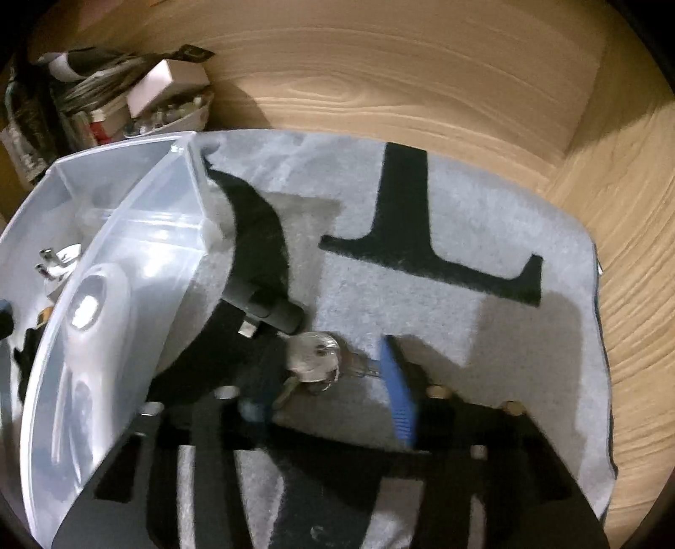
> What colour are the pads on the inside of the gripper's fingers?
Blue
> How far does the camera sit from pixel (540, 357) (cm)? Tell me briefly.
About 11.9 cm from the camera.
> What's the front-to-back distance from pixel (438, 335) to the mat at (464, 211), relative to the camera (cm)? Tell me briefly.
It's 5.2 cm farther away.
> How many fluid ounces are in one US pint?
There are 16 US fluid ounces in one US pint.
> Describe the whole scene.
A dark gripper reaches over a grey cloth with large black markings, laid on a light wood-grain surface. Between its fingers is a small round metallic item, with a small black object lying next to it. On the left is a clear plastic container with a few things inside, and behind it is a cluttered pile of small items.
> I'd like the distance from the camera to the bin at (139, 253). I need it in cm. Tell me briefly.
It's roughly 14.4 cm from the lens.
